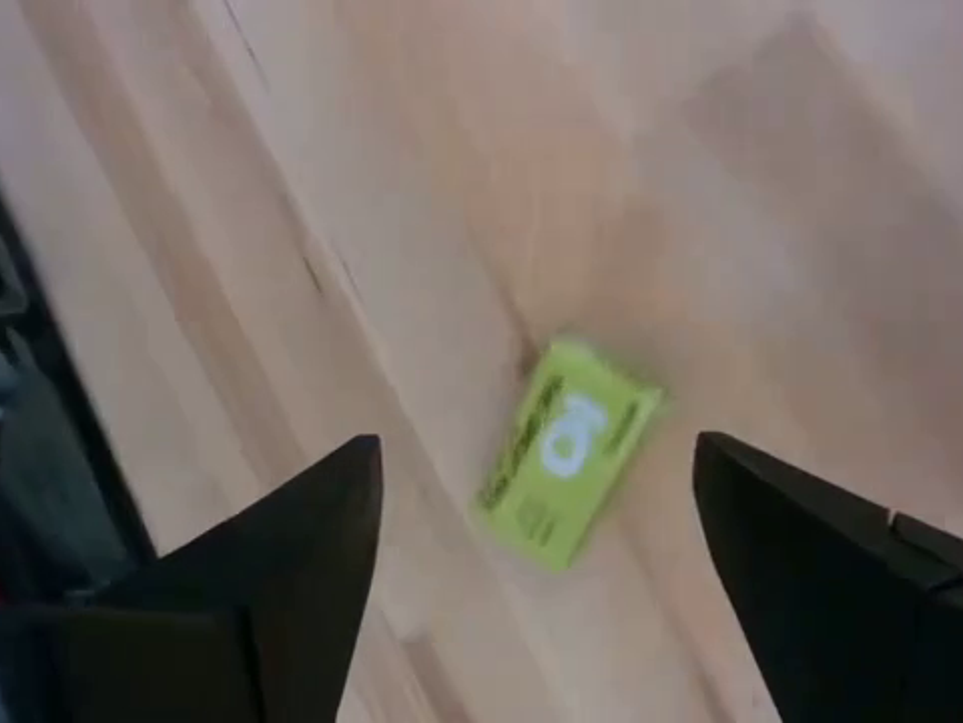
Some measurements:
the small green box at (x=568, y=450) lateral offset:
right: 7 mm
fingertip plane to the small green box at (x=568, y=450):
39 mm
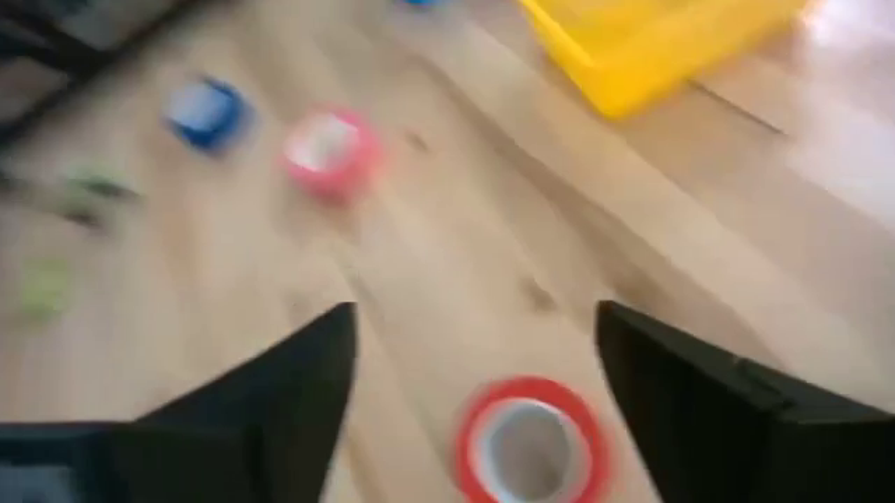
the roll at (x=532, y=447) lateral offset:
right: 28 mm
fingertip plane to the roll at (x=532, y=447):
62 mm
